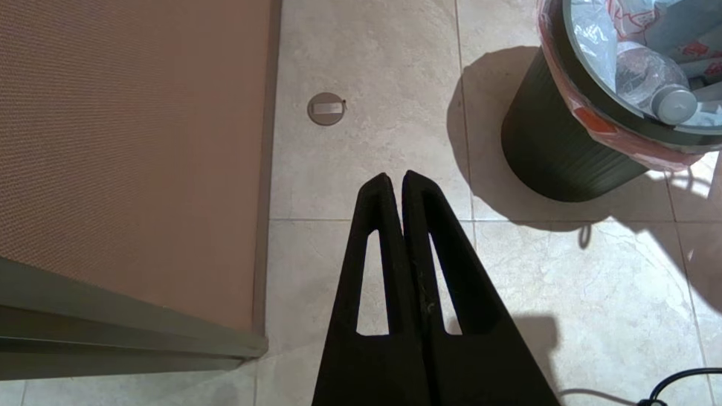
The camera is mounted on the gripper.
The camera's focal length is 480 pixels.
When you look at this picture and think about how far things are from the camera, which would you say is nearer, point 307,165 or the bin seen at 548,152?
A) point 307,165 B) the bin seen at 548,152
B
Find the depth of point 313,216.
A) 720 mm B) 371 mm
A
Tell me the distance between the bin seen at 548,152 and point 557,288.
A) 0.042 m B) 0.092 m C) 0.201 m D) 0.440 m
C
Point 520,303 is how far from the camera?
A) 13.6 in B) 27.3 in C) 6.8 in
B
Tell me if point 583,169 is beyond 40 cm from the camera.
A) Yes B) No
A
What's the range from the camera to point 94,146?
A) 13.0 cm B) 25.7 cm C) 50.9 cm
B
